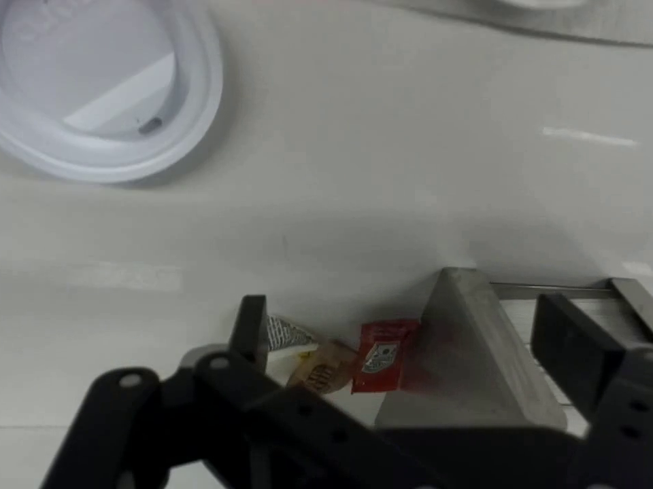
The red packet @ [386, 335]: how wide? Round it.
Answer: Roughly 3 cm.
